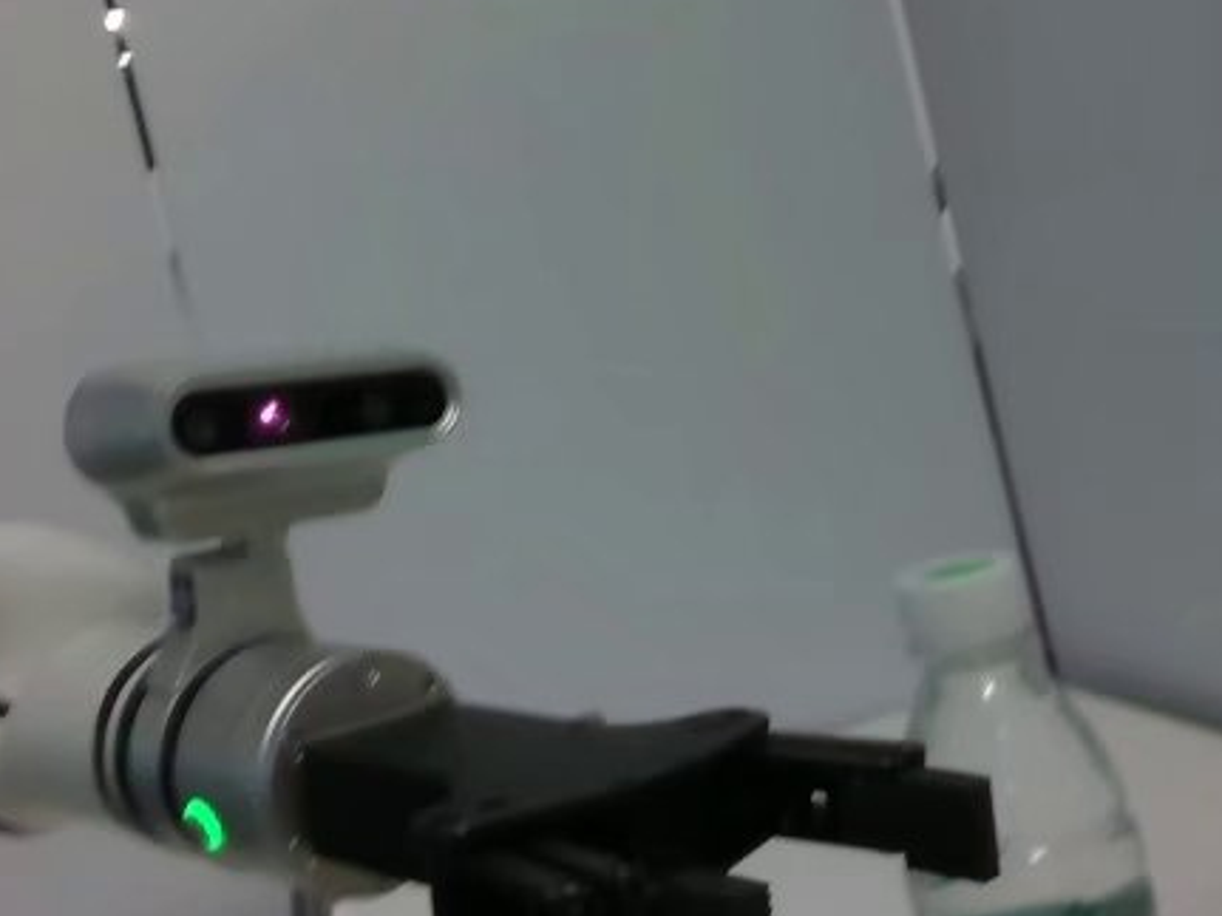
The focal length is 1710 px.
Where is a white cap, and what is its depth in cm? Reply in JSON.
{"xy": [956, 599], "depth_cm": 41.7}
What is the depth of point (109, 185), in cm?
81.0
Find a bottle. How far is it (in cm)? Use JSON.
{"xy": [1070, 903], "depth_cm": 41.1}
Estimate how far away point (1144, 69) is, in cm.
74.8
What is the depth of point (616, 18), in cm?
88.7
